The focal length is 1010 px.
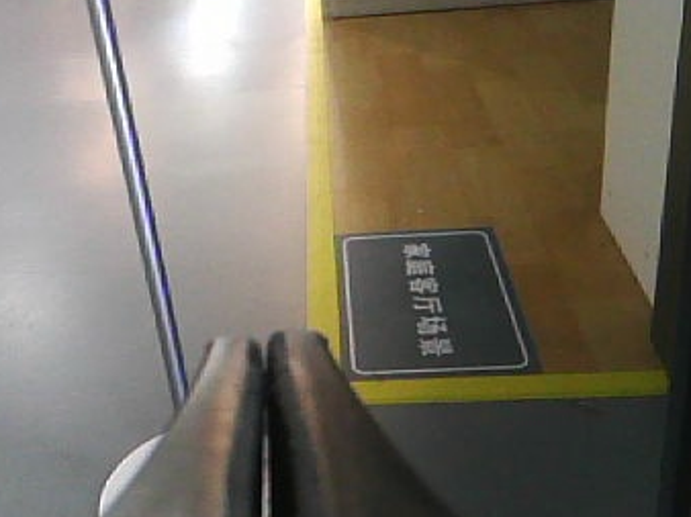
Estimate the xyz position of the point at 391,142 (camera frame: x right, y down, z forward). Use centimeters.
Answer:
(10.9, -27.5, 238.9)

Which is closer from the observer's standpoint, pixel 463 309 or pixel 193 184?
pixel 463 309

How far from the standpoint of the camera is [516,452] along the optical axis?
1.48 meters

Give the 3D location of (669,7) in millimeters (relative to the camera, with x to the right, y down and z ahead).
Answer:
(485, -380, 1541)

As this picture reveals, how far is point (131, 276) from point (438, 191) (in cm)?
67.8

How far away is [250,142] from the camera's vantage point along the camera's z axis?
243.6cm

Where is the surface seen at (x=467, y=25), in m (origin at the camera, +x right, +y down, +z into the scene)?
(0.372, -0.712, 3.074)

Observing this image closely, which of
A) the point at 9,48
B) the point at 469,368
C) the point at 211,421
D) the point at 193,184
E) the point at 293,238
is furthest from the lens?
the point at 9,48

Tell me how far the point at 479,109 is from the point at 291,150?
49.5 cm

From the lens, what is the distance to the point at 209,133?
2.50 m

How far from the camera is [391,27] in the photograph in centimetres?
310.0

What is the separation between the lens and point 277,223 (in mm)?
2086

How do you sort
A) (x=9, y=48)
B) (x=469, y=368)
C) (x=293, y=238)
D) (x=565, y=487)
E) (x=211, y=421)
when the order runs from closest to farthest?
(x=211, y=421), (x=565, y=487), (x=469, y=368), (x=293, y=238), (x=9, y=48)

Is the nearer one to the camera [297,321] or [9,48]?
[297,321]

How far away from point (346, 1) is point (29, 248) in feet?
5.13

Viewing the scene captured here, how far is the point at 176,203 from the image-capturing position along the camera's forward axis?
2.19 meters

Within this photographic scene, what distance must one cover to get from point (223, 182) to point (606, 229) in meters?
0.82

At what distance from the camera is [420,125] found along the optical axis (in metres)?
2.46

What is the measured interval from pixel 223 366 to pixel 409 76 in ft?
8.84

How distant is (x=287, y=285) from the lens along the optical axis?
1891 mm

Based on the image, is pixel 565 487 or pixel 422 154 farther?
pixel 422 154

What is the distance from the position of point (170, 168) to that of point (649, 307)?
1114mm

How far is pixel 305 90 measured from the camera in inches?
106.54
